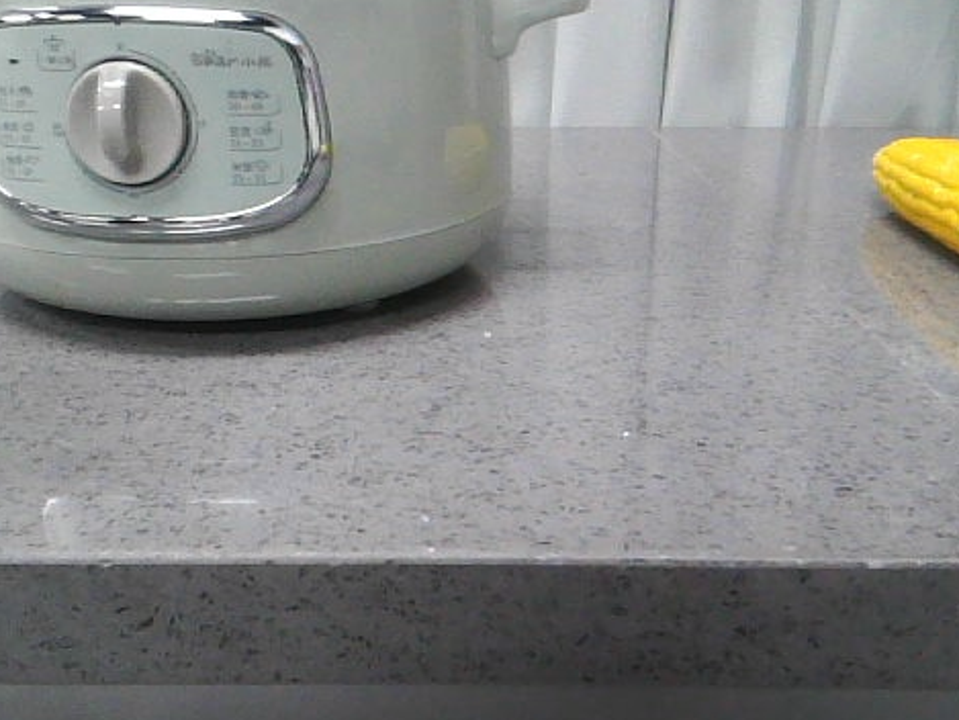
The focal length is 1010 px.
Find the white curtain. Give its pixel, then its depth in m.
(683, 23), 0.801 m
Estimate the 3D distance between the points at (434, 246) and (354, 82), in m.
0.071
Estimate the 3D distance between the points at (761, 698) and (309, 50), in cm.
24.9
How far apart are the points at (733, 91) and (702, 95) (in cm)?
3.0
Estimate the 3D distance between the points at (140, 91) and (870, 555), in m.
0.255
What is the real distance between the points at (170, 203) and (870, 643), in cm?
25.0
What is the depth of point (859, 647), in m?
0.258
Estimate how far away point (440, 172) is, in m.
0.380
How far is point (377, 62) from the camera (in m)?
0.348
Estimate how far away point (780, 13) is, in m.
0.816
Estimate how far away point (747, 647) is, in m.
0.260
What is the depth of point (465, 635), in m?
0.259
